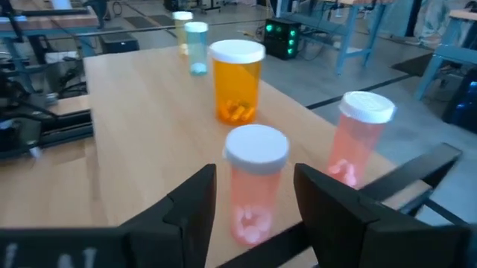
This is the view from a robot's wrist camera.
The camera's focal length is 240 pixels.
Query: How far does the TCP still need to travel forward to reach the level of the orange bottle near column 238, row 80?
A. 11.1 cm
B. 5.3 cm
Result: A. 11.1 cm
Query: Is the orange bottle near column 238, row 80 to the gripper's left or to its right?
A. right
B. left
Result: B. left
